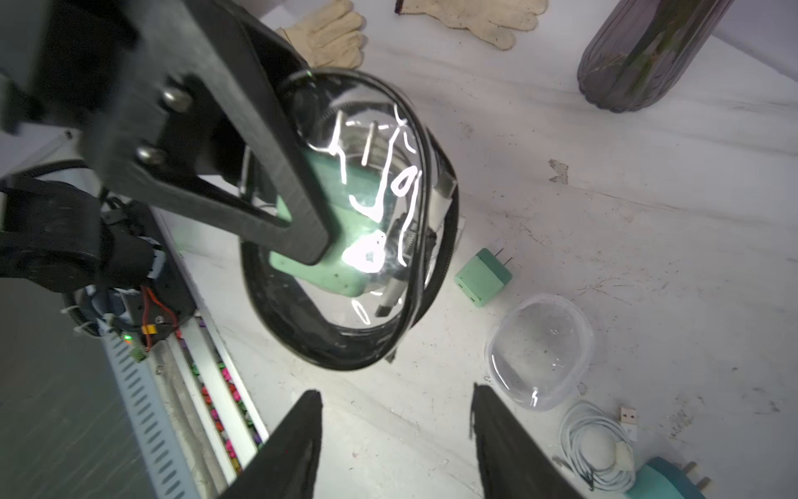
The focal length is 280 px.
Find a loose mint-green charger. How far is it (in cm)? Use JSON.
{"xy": [482, 279], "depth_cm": 28.9}
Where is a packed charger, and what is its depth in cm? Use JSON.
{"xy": [345, 263], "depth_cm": 10.2}
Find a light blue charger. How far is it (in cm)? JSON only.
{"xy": [665, 479], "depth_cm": 22.9}
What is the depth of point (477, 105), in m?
0.38
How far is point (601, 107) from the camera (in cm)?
35.0
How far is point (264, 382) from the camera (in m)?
0.31
